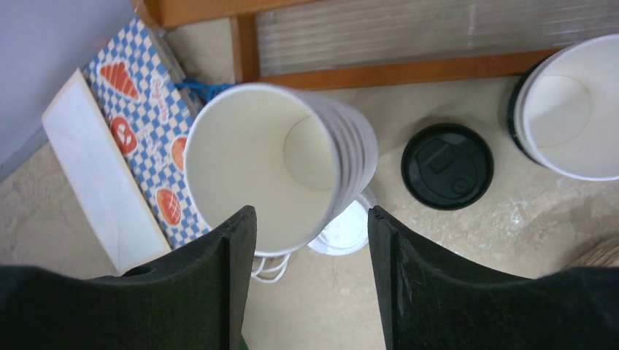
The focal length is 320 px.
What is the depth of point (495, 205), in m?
0.34
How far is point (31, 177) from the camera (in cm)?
54.1
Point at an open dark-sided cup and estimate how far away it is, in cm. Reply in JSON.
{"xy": [566, 103], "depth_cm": 26.7}
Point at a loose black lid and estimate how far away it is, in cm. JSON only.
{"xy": [447, 165], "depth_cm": 31.0}
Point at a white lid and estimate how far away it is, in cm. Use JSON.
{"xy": [343, 231], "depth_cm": 34.7}
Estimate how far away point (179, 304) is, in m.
0.06
